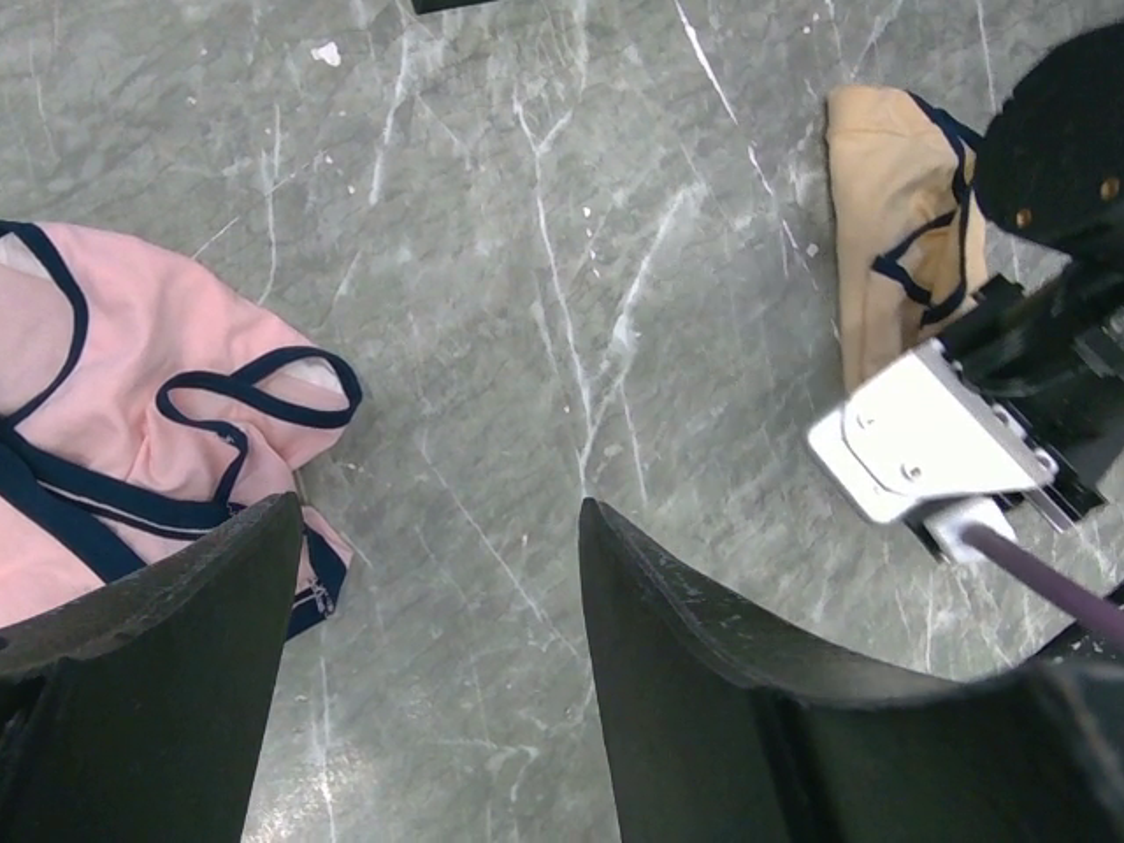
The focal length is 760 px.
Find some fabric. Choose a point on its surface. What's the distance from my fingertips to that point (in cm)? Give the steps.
Where the fingertips would meet: at (437, 515), depth ≈ 14.9 cm
Fabric: at (912, 232), depth ≈ 38.9 cm
Forward = object depth - fingertip depth = 38.9 - 14.9 = 24.0 cm
Right of the fingertips ≈ 23.5 cm
Down from the fingertips ≈ -11.8 cm
Total distance = sqrt(forward^2 + right^2 + down^2) = sqrt(24.0^2 + 23.5^2 + (-11.8)^2) = 35.6 cm
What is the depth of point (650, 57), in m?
0.377
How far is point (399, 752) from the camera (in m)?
0.318
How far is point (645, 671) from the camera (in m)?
0.095
